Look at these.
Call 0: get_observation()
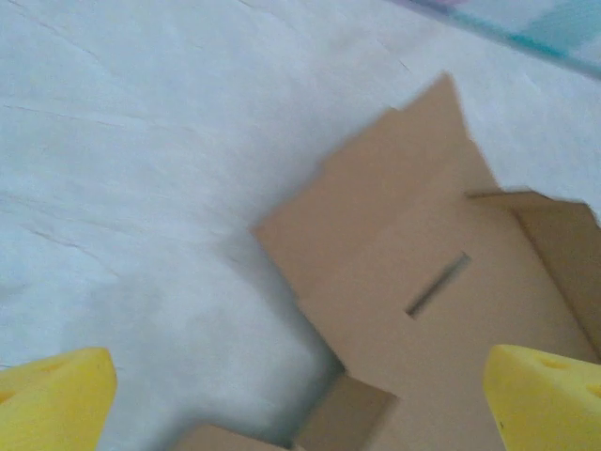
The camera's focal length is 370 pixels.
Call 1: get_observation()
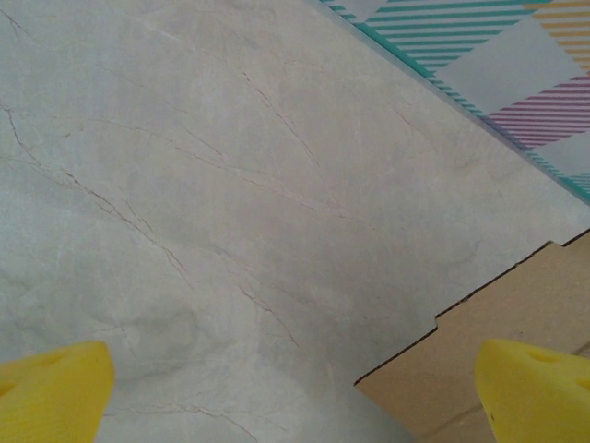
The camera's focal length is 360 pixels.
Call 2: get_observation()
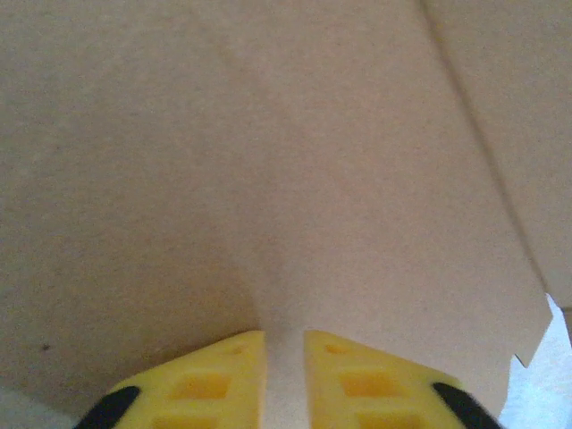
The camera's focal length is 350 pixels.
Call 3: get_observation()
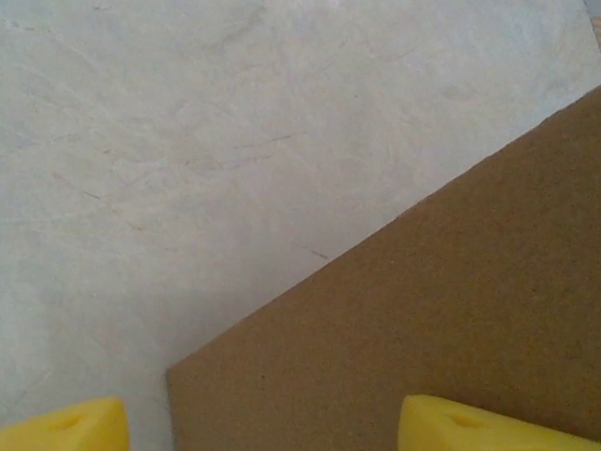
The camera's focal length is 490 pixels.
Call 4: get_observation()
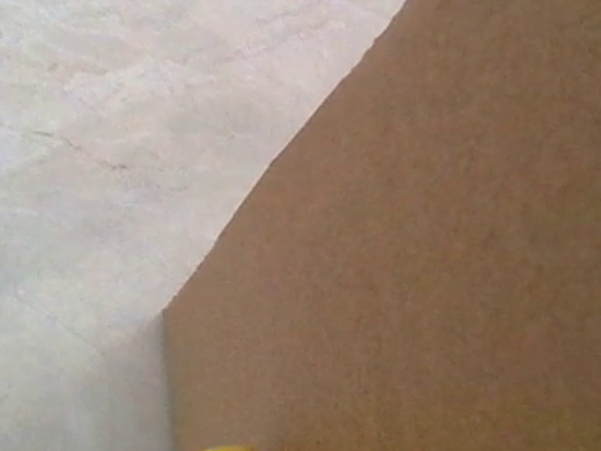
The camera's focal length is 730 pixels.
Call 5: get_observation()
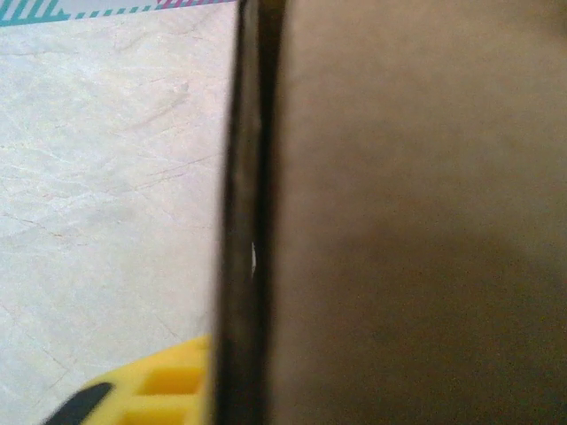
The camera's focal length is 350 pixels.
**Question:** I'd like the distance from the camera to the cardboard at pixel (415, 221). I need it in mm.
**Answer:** 53 mm

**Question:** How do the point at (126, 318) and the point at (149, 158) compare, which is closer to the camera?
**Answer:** The point at (126, 318)

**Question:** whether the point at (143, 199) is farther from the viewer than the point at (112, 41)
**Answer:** No

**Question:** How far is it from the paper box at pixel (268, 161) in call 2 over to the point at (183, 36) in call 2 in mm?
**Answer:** 34 mm

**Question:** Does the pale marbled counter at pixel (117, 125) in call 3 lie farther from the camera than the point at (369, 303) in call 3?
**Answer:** Yes

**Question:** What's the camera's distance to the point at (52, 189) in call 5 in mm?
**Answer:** 201 mm

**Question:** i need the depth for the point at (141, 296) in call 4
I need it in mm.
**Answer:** 174 mm

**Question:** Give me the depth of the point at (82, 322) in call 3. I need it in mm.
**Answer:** 153 mm

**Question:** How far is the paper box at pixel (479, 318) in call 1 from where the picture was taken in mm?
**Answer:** 151 mm

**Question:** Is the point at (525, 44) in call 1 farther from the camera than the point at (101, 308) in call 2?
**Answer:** Yes

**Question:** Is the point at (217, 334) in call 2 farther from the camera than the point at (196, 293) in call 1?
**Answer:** No

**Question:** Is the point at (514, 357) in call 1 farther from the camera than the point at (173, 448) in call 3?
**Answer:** No

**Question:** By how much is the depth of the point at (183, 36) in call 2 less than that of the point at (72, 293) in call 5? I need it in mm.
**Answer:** 96 mm

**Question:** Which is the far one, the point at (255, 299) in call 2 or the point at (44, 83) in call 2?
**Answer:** The point at (255, 299) in call 2

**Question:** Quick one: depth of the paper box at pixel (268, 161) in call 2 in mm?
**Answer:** 90 mm

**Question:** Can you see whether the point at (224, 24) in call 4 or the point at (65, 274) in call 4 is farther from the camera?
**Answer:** The point at (224, 24) in call 4

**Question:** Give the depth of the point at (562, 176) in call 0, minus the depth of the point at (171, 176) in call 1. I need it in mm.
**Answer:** 175 mm

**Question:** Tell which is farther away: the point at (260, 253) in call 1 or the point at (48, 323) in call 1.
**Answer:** The point at (260, 253) in call 1

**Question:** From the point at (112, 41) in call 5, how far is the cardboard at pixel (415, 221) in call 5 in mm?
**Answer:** 323 mm

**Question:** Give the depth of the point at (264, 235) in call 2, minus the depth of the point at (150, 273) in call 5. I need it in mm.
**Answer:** -87 mm

